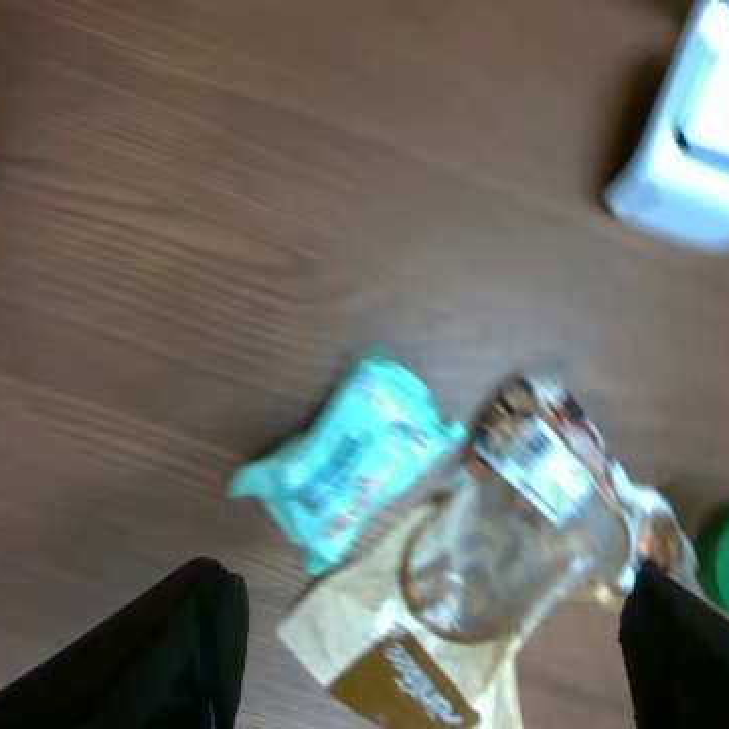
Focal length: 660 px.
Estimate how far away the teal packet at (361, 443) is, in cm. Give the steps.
Actual size ≈ 11.6 cm
Opposite edges: (279, 526), (423, 382)
Apparent size = sqrt((423 - 279)^2 + (526 - 382)^2) = 204 px
Distance = focal length * actual size / apparent size = 660 * 11.6 / 204 = 37.5 cm
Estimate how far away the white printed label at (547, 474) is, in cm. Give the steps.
Actual size ≈ 5.3 cm
Opposite edges: (514, 441), (580, 507)
Apparent size = sqrt((580 - 514)^2 + (507 - 441)^2) = 93 px
Distance = focal length * actual size / apparent size = 660 * 5.3 / 93 = 37.6 cm
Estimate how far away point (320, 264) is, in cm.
40.7
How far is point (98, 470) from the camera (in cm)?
37.8
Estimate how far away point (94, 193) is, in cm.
38.8
